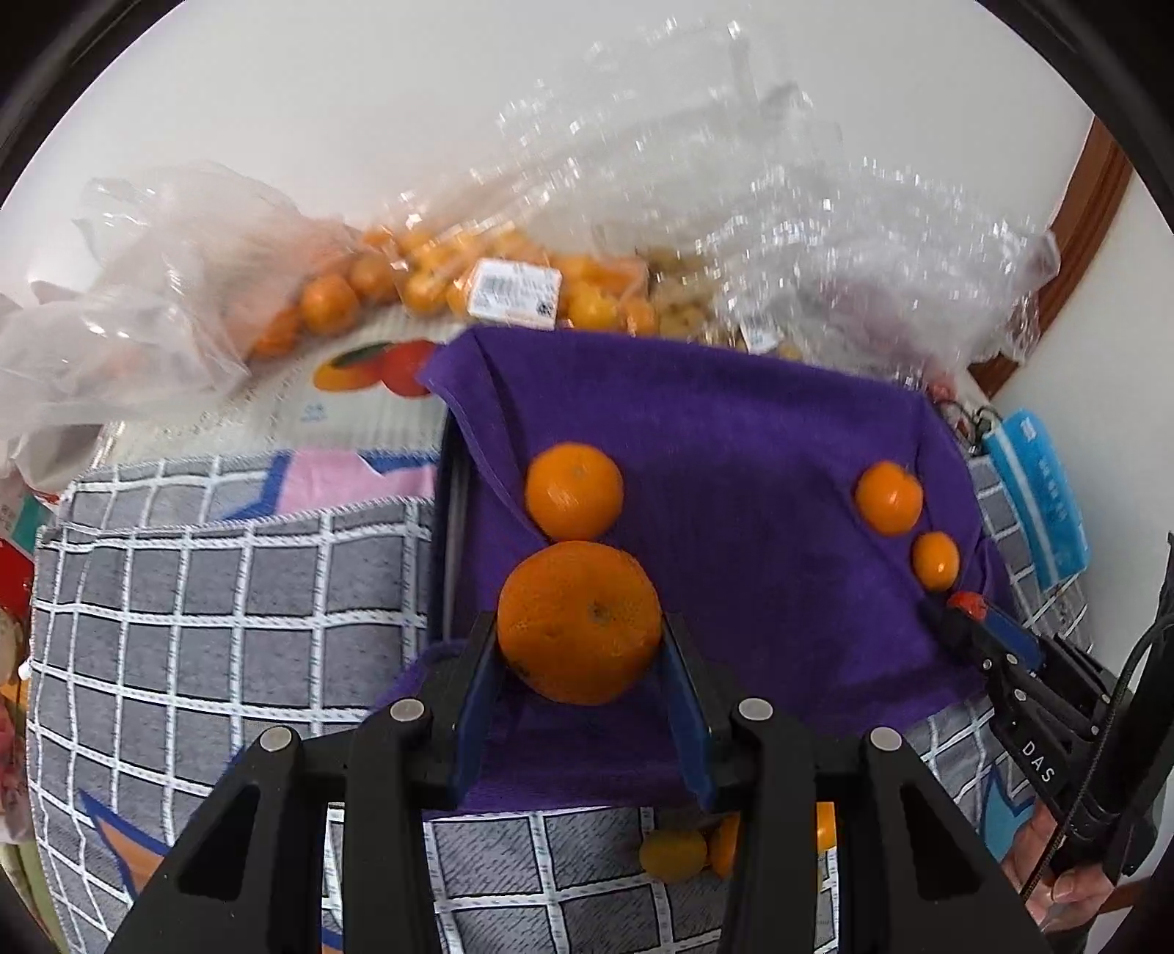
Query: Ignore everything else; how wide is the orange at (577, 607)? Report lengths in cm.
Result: 3.9
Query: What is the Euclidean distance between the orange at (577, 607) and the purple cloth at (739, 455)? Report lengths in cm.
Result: 16.9
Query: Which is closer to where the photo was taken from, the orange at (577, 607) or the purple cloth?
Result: orange
